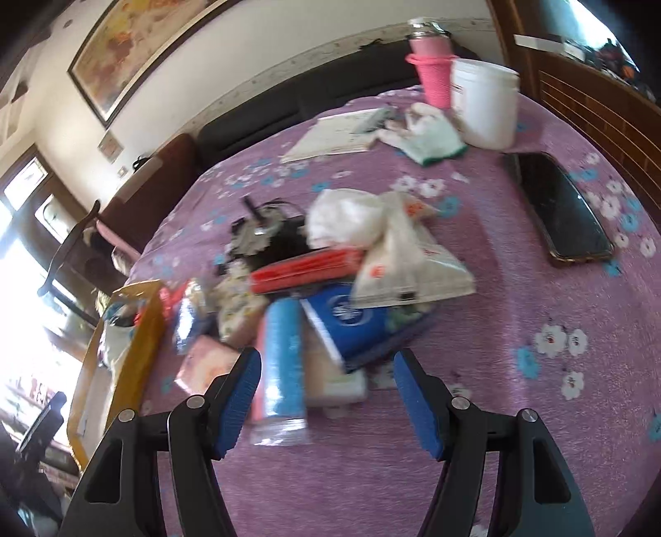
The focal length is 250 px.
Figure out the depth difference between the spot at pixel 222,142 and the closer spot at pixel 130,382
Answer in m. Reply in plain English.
The spot at pixel 222,142 sits 1.161 m further back.
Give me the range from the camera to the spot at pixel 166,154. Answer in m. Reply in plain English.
It's roughly 1.322 m from the lens.
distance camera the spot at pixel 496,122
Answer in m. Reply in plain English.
Looks like 0.195 m.
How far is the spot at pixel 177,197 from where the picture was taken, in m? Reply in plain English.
Around 1.401 m.
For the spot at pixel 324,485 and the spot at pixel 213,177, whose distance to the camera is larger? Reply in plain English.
The spot at pixel 213,177, I'd say.
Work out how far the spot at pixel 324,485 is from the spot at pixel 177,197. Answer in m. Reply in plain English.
1.766 m or so.
